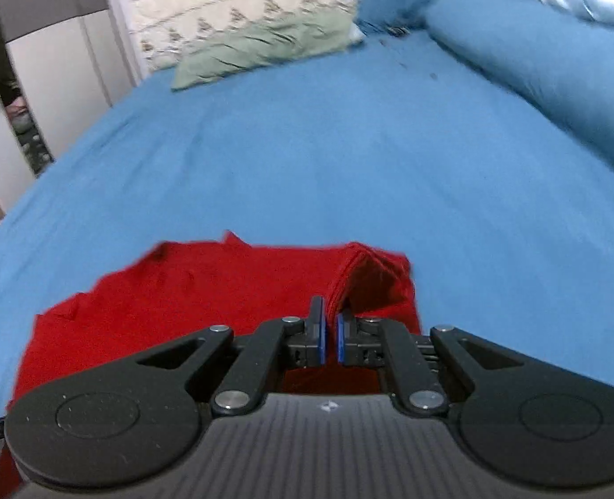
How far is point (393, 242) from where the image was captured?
334 mm

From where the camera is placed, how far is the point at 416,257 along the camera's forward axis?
1.022ft

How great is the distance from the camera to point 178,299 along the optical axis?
0.316m

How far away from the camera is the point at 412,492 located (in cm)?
3.8

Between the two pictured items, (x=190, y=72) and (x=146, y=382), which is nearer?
(x=146, y=382)

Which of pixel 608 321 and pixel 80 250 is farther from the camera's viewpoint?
pixel 80 250

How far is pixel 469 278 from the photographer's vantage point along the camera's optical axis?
278mm

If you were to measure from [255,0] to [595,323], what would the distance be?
1417 millimetres

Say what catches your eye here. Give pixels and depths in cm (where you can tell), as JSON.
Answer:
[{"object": "dark band", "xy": [44, 19]}, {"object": "rumpled blue bedding", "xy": [567, 76]}, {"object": "garment", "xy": [190, 299], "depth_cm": 31.5}]

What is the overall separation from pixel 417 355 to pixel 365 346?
0.077 ft

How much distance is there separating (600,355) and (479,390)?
0.247 metres

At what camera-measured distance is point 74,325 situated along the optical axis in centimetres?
30.8

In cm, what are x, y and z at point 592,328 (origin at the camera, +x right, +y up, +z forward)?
(24.5, -7.0, 20.2)

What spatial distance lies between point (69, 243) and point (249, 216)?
0.319 m

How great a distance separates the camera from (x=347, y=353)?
0.102 meters

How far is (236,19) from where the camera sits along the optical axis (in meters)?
1.070

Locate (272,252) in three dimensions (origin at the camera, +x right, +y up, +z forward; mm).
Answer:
(-35, -3, 334)

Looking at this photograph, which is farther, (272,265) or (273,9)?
(273,9)
